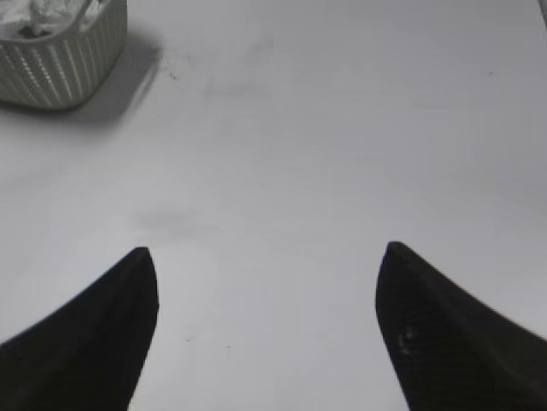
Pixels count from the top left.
Is the point at (121, 210) less than 0.5 metres from the camera? Return a boolean. true
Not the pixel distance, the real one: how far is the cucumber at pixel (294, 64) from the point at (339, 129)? I don't see any cucumber in this image.
the depth at the basket? 0.334 metres
